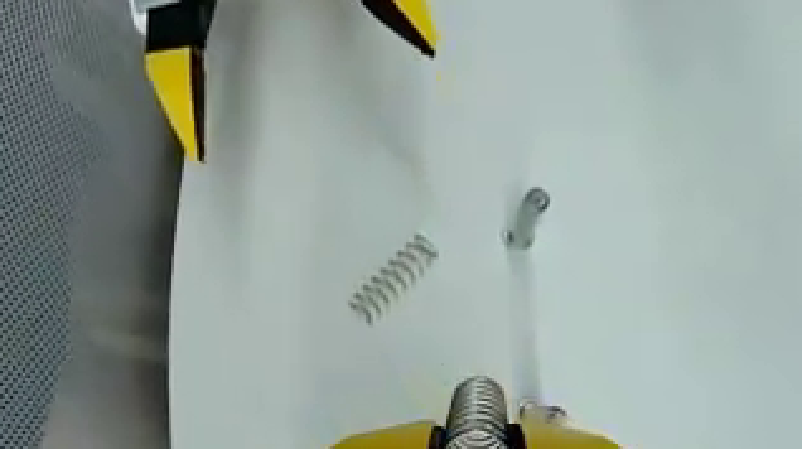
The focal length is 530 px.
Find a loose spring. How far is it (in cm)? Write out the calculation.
Pixel: (392, 273)
Edge pixels: (356, 315), (431, 241)
Size in pixels = √((431 − 356)² + (315 − 241)²) = 105 px
True size ≈ 5.6 cm
Depth = focal length × true size / size in pixels = 530 × 5.6 / 105 = 28.3 cm
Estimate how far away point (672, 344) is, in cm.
26.8
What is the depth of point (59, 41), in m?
0.237
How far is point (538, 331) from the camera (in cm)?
26.9
